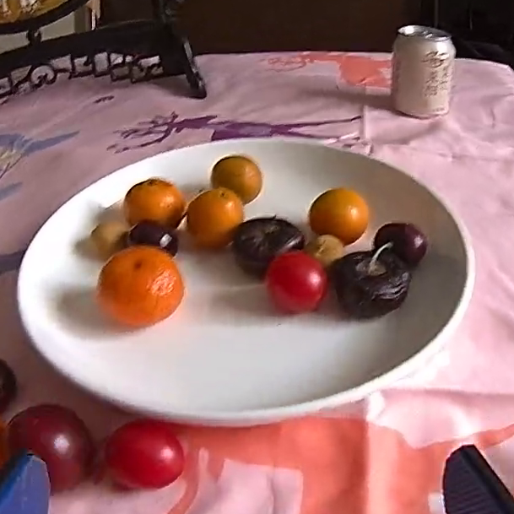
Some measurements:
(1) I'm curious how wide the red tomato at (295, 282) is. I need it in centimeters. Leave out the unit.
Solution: 3.0
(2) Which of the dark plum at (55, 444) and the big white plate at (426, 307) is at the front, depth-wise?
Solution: dark plum
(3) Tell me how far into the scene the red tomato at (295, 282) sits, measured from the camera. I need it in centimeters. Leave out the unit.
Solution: 26.0
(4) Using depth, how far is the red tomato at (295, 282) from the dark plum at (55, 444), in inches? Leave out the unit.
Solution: 5.5
